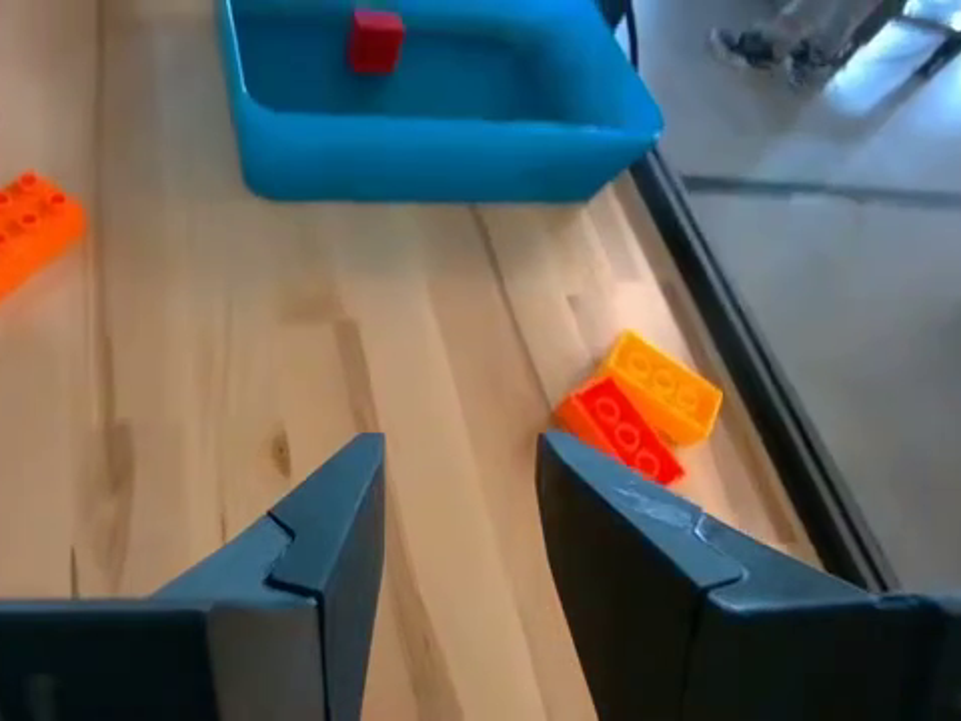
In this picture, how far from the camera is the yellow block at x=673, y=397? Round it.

0.35 m

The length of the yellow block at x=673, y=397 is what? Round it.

0.06 m

